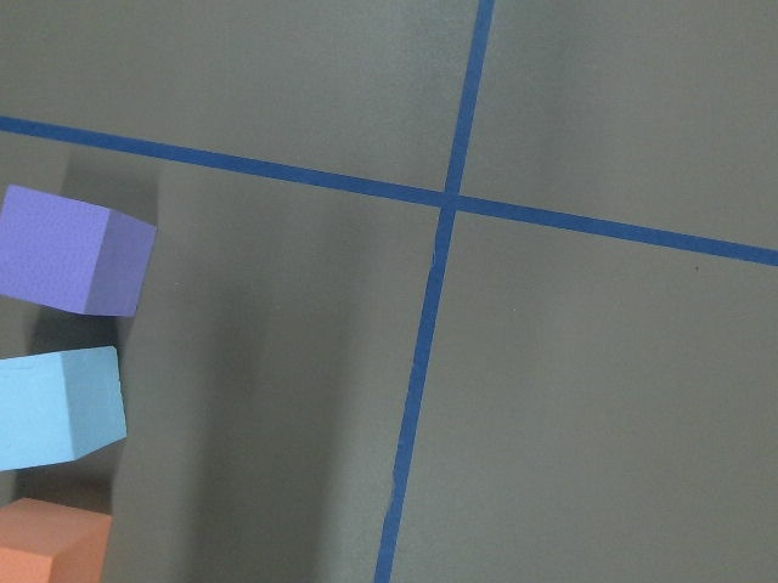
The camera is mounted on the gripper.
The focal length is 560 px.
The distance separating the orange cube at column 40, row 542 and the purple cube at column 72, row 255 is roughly 16.1 cm.
